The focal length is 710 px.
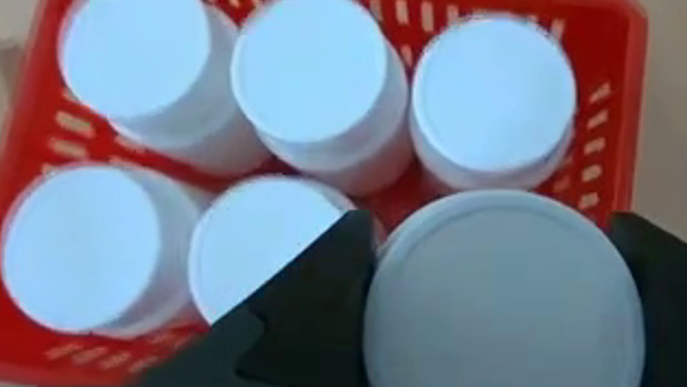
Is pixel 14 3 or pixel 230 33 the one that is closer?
pixel 230 33

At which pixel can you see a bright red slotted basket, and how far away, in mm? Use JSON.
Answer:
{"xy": [609, 114], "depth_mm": 165}

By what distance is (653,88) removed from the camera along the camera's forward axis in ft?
0.704

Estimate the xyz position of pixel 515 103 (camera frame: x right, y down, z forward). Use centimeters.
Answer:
(3.7, -1.9, 14.8)

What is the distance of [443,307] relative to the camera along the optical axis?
86 mm

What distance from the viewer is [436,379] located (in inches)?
3.36

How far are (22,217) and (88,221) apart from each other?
15 millimetres

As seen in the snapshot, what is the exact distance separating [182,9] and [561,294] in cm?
11.4

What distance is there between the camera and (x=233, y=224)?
156mm

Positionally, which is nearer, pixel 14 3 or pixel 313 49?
pixel 313 49

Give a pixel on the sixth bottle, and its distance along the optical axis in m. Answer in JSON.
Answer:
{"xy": [502, 337], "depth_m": 0.085}

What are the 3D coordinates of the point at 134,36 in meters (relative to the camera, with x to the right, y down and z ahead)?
(-0.047, -0.036, 0.165)

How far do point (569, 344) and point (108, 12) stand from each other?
13.1 centimetres

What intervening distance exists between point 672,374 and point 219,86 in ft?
0.381

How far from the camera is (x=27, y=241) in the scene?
162 mm

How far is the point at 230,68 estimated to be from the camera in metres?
0.165

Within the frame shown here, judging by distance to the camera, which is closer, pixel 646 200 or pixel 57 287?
pixel 57 287

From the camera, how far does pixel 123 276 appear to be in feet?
0.516

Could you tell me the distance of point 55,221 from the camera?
16.2 centimetres
